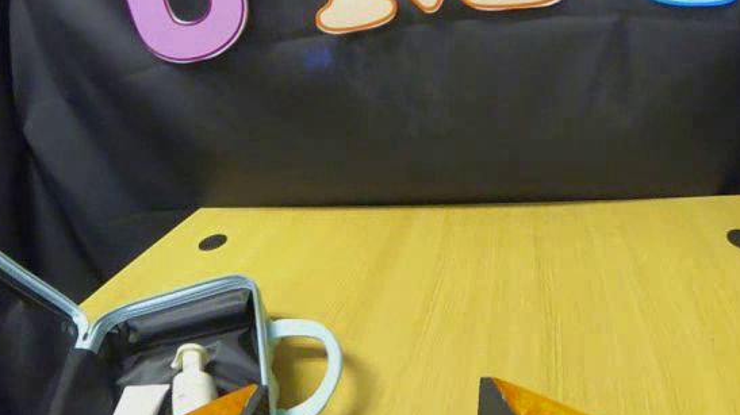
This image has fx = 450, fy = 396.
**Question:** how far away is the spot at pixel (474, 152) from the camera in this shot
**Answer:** ~653 millimeters

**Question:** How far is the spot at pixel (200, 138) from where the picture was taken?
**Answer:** ~754 millimeters

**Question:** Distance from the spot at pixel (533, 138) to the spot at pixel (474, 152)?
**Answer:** ~96 millimeters

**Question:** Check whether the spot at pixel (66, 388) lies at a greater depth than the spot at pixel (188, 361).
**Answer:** No

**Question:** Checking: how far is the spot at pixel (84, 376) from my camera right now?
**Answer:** ~360 millimeters

